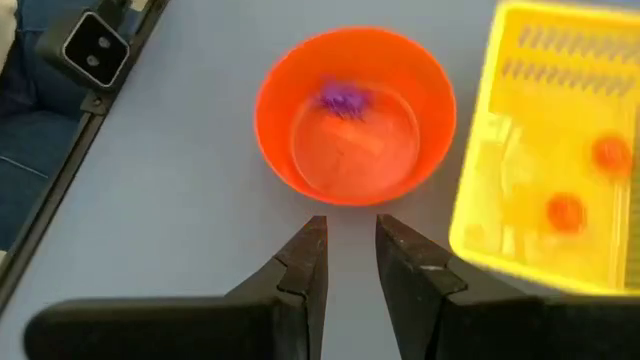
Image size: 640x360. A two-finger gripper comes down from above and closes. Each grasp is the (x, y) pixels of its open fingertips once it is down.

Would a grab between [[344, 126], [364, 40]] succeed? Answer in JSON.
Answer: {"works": true}

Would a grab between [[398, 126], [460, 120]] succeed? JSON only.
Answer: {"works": false, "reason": "blocked"}

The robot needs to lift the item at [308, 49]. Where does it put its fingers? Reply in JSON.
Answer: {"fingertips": [[387, 173], [392, 237]]}

